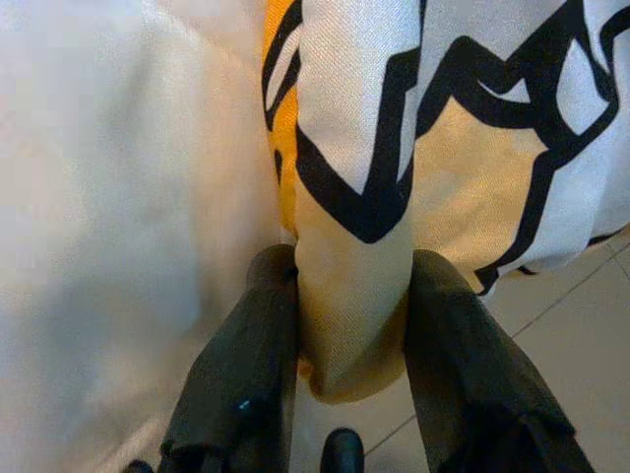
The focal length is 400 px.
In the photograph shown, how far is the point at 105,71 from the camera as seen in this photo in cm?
8.3

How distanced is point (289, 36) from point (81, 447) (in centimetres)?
10.2

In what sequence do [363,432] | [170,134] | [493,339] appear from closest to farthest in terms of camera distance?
[493,339] < [170,134] < [363,432]

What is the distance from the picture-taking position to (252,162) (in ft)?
0.305

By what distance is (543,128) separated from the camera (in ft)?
0.327

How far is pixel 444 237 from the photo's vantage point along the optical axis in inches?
3.89

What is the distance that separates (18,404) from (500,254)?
0.119 metres

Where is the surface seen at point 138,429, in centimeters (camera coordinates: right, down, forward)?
(-4.2, 4.5, 9.3)

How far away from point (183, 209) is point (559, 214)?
99 millimetres

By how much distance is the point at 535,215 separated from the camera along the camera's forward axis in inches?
4.19

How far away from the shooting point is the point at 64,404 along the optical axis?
0.090 metres

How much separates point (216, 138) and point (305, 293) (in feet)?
0.136

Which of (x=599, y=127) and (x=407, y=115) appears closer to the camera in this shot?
(x=407, y=115)

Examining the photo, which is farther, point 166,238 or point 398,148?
point 166,238

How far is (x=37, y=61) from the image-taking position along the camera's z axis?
0.258 feet

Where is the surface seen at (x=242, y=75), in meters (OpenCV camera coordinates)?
(-0.017, -0.036, 0.089)

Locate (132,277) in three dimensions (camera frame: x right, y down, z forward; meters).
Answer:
(-0.042, 0.009, 0.089)

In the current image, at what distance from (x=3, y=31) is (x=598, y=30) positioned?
128 mm

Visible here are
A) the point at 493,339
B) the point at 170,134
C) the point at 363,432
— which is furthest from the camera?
the point at 363,432

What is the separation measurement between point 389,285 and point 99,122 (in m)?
0.069

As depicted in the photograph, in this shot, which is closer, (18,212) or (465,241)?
(18,212)

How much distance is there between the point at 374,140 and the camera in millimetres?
64

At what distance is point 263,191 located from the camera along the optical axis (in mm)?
94
